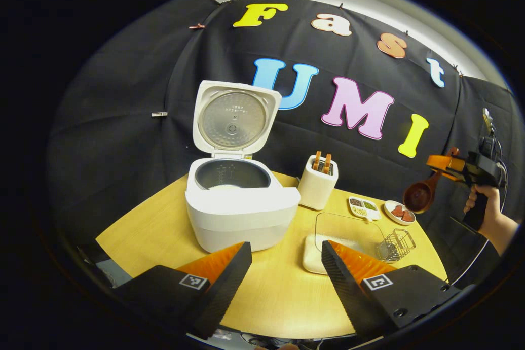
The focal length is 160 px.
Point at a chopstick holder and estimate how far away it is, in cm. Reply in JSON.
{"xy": [317, 183], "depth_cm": 55.1}
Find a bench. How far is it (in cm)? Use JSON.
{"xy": [273, 294], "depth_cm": 24.9}
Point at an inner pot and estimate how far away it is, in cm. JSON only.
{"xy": [230, 175], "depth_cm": 51.4}
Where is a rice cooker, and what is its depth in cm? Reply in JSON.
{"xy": [240, 208], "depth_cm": 25.3}
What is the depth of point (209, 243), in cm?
27.4
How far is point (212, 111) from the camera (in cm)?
39.3
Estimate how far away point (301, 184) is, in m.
0.59
